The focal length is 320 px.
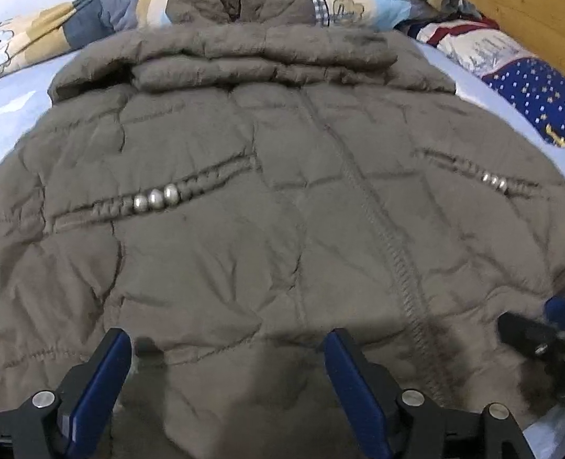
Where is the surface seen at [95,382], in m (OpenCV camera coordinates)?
(-0.048, 0.041, 0.068)

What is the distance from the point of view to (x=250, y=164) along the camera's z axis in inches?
7.63

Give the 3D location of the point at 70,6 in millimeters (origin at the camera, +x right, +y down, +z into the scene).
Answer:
(-446, -526, 481)

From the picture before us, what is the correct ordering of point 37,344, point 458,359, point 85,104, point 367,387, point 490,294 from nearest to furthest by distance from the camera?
point 367,387 → point 37,344 → point 458,359 → point 490,294 → point 85,104

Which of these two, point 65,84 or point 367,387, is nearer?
point 367,387

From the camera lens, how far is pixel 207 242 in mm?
156

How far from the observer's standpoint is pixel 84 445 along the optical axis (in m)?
0.051

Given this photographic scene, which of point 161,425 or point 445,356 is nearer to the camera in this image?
point 161,425

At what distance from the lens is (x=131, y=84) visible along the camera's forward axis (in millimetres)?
269

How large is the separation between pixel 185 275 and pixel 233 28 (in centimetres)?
28.0

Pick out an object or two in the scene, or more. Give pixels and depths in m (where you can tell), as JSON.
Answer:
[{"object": "wooden headboard", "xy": [545, 8]}, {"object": "large olive-brown quilted jacket", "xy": [257, 233], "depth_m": 0.160}, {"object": "crumpled patterned blanket", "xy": [22, 44], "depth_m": 0.462}]

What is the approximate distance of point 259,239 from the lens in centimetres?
15.7

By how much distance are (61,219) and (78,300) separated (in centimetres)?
6.4

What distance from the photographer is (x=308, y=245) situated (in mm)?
156

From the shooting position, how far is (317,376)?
4.53 inches

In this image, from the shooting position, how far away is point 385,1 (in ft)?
2.051

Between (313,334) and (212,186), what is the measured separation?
0.335 ft

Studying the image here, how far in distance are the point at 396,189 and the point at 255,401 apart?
0.145 meters
